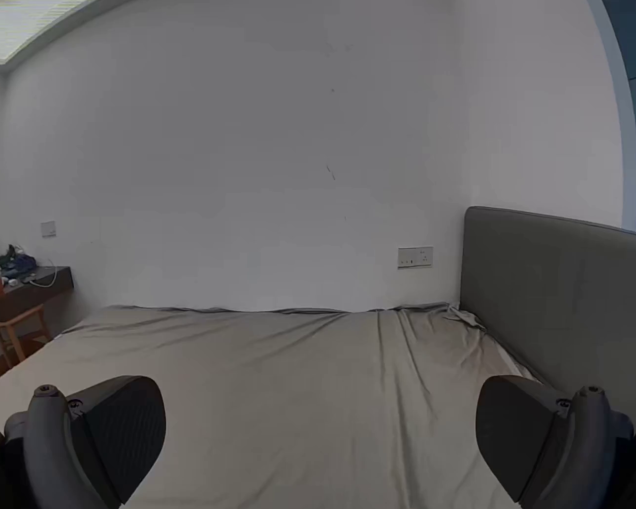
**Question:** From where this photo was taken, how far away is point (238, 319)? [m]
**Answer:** Its depth is about 1.244 m.

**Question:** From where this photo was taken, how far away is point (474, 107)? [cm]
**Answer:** The depth is 107.0 cm.

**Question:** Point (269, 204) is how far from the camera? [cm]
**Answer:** About 122.7 cm from the camera.

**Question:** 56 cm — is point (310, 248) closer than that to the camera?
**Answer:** no

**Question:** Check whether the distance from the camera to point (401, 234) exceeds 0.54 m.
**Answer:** yes

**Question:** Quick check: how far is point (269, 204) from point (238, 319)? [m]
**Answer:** My estimate is 0.548 m.

